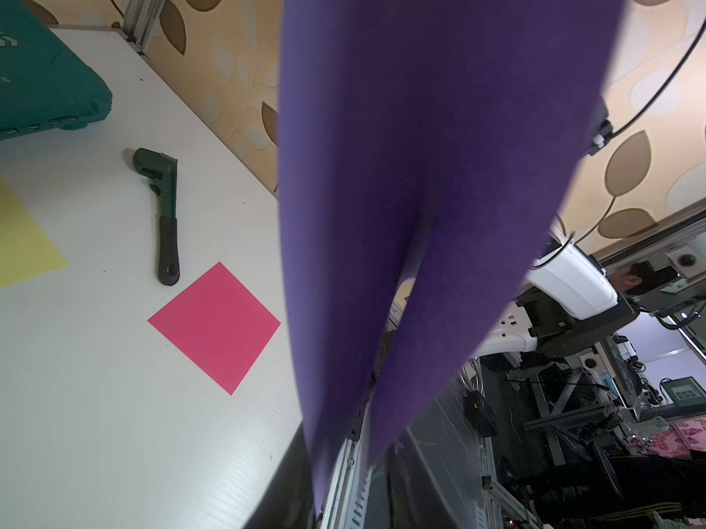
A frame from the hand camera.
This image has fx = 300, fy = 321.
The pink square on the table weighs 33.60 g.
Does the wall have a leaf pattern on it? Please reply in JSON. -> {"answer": "yes"}
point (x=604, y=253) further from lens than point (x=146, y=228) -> Yes.
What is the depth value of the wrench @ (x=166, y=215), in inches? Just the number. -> 17.9
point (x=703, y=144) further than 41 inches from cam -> No.
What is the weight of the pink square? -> 33.60 g
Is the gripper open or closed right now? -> The gripper looks closed, with its jaws pinching a purple sheet.
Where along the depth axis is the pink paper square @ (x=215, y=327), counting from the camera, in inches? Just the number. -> 17.4
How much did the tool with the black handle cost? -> I can't tell from the photo what that tool cost.
